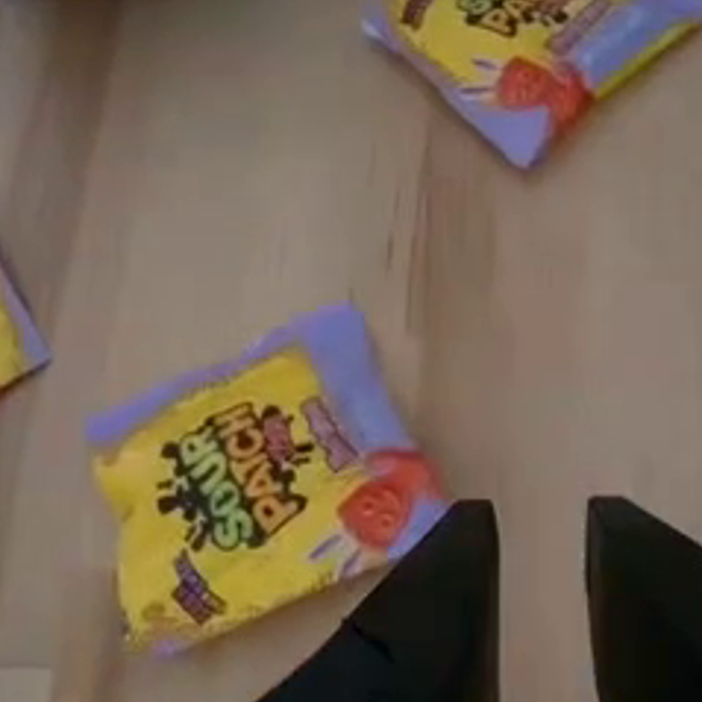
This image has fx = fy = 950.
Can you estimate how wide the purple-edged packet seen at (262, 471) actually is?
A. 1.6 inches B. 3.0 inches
B
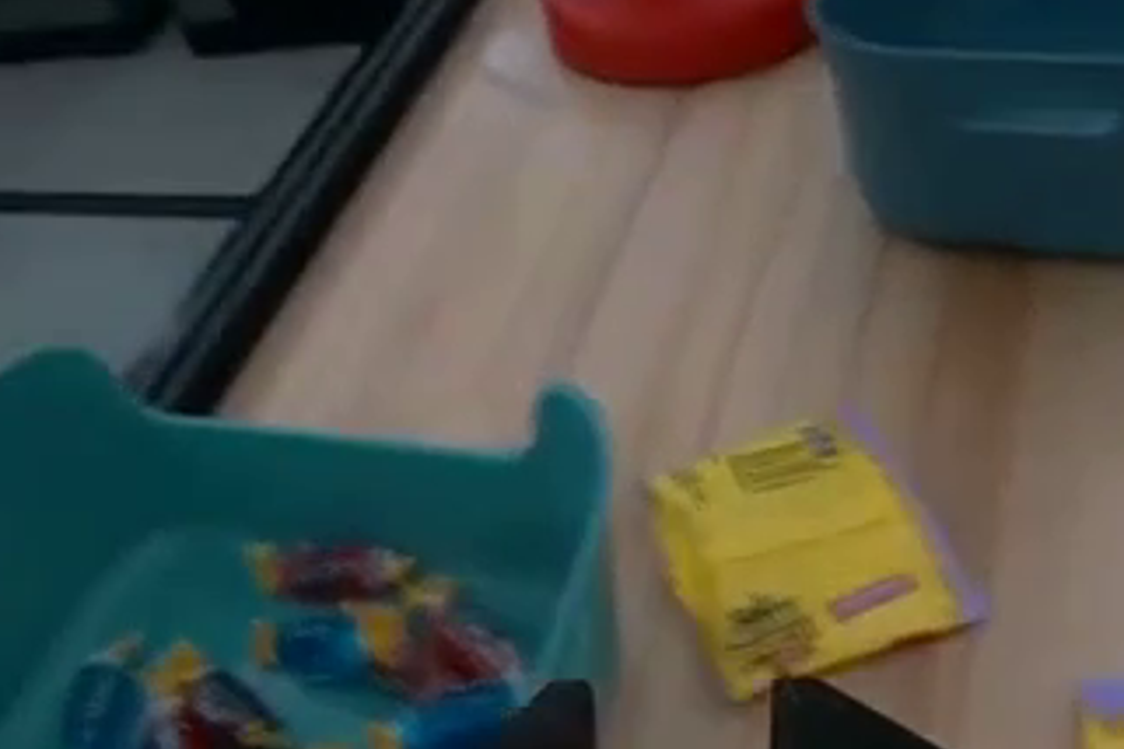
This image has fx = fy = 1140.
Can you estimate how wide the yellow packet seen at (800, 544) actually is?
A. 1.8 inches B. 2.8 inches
B
